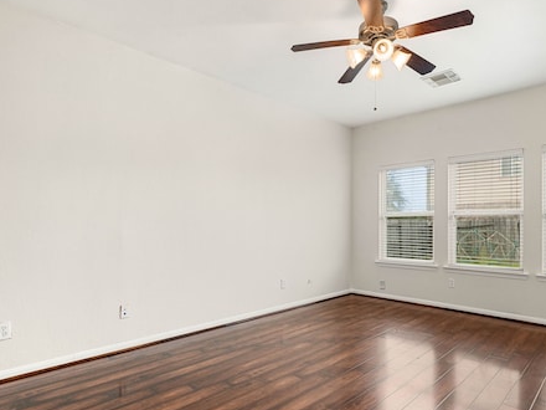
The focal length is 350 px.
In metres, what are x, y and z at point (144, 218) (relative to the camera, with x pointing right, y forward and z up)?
(-1.22, 3.63, -0.14)

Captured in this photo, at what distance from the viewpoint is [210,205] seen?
13.5 feet

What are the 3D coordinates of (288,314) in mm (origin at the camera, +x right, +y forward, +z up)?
(223, 4543, -1439)

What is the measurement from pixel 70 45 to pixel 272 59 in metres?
1.73

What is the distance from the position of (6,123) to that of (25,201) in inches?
23.4

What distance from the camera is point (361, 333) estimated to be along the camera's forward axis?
367 cm

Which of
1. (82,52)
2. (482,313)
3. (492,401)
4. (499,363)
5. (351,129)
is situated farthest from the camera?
(351,129)

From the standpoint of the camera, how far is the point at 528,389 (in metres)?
2.26

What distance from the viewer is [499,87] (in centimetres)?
402

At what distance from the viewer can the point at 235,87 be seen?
442 cm

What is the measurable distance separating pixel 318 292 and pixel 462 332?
221 centimetres

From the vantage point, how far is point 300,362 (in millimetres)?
2946

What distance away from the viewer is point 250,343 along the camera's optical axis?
3481 mm

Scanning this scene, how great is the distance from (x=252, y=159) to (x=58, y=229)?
7.22 feet

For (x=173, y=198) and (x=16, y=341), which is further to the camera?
(x=173, y=198)

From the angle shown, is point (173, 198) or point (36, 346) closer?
point (36, 346)

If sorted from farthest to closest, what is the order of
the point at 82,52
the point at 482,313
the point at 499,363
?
the point at 482,313
the point at 82,52
the point at 499,363

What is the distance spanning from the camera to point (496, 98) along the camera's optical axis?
14.0 feet

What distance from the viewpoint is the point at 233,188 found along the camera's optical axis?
4.34 metres

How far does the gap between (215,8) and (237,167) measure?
72.5 inches

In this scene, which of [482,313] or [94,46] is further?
[482,313]

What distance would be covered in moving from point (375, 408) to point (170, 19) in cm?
329

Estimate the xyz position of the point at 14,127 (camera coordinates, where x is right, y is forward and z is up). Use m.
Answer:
(-1.95, 3.02, 0.58)
